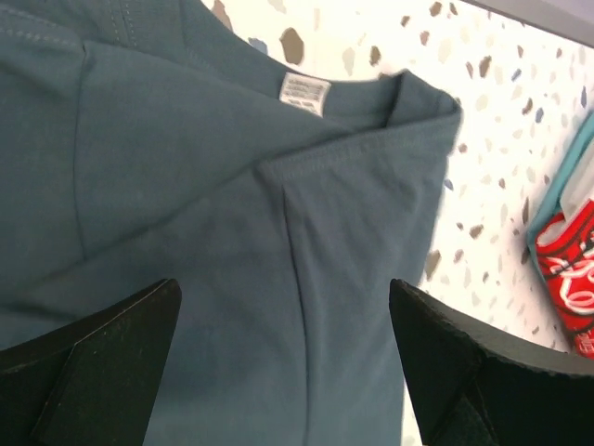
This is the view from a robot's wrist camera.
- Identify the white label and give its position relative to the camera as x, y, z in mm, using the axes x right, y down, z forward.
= -1, -75, 204
